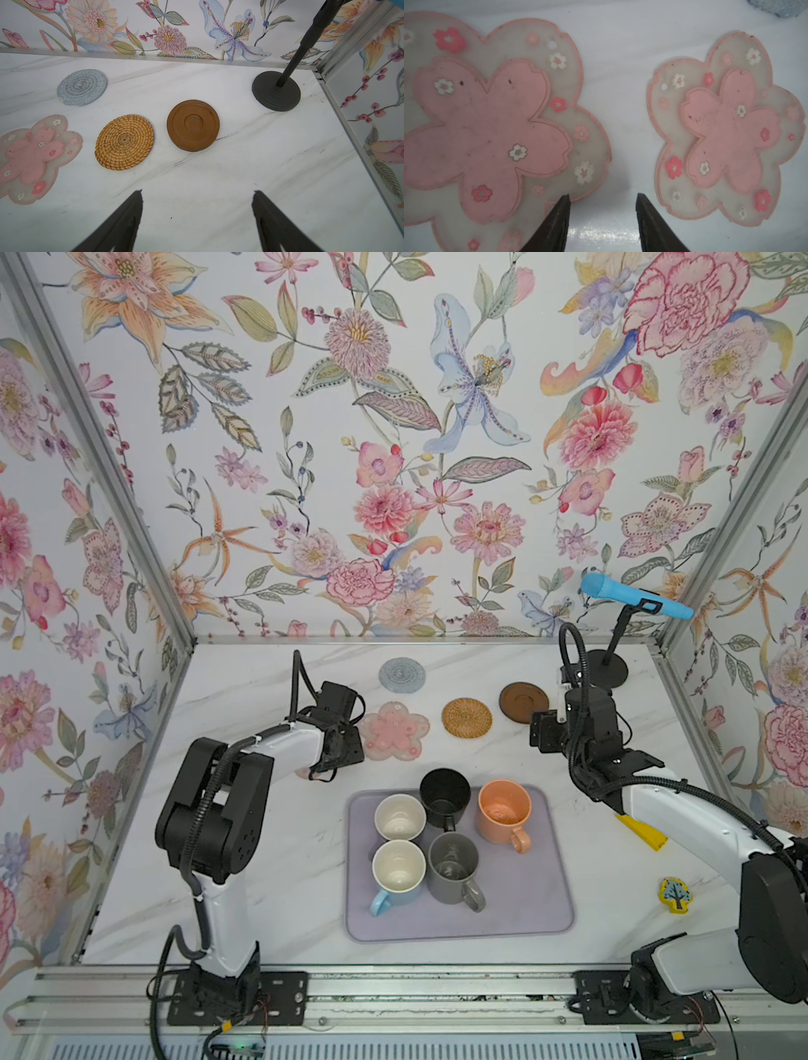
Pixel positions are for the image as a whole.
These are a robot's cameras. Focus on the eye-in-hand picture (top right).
Compute the distance along the gripper's forward axis from the finger tips to the pink flower coasters at pixel (487, 122).
Approximately 18 millimeters.
Teleop question: on the wrist feed, do I drive up or down to aim at the pink flower coasters at pixel (487, 122)?
Should be up.
Left of the end effector or right of it, where's the pink flower coasters at pixel (487, 122)?
Left, as far as I can tell.
